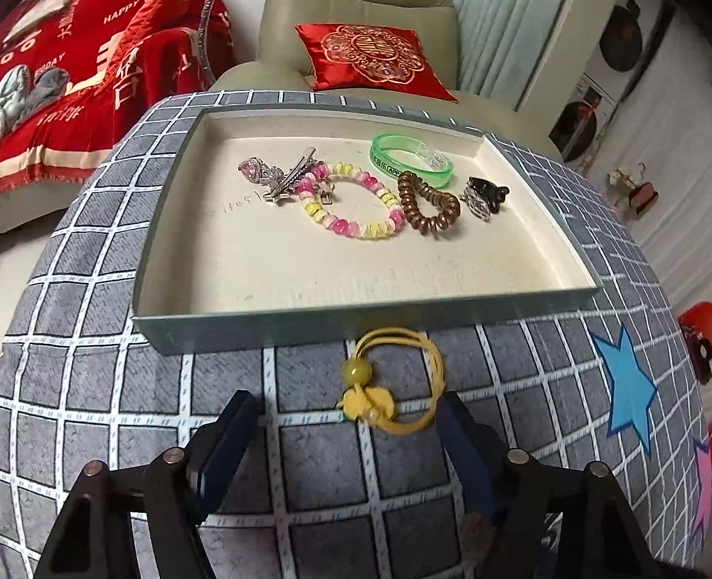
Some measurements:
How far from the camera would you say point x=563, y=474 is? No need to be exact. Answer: Somewhere near 6 cm.
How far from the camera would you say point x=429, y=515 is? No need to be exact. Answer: Somewhere near 10 cm.
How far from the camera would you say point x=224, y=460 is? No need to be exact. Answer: Somewhere near 7 cm.
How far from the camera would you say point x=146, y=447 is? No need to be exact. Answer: Somewhere near 9 cm.
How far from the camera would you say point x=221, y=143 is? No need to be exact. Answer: Somewhere near 23 cm.
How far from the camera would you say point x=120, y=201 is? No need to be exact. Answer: Somewhere near 17 cm.
